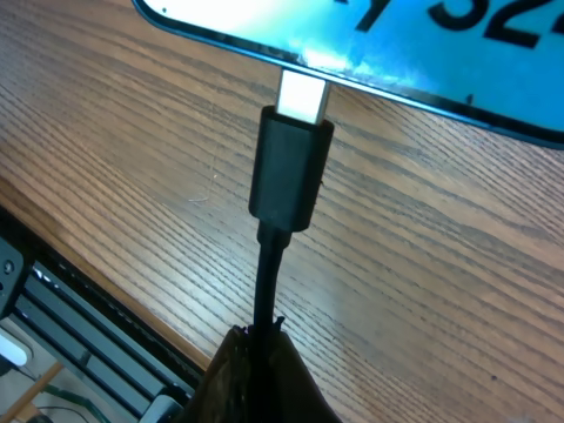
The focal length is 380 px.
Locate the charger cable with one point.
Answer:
(270, 276)

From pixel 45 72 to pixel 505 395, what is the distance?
359 mm

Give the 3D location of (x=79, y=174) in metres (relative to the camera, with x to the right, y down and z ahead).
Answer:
(-0.144, -0.026, 0.264)

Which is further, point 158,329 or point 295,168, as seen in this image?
point 158,329

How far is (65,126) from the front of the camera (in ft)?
0.851

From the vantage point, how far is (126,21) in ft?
0.772

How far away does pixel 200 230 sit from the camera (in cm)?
25.0

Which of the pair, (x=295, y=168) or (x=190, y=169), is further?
(x=190, y=169)

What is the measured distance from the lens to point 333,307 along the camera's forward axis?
0.239m

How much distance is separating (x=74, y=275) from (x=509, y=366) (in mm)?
290

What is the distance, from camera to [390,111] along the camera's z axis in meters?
0.211

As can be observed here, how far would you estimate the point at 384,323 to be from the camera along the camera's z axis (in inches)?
9.20

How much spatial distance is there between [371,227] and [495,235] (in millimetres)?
65

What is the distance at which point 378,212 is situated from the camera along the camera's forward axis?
222mm

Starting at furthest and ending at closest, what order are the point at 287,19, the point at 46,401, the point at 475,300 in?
the point at 46,401 > the point at 475,300 > the point at 287,19

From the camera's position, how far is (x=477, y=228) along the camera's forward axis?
21.2cm

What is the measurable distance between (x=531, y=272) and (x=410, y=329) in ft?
0.237

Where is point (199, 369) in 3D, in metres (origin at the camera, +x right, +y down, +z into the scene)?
(-0.059, 0.112, 0.268)
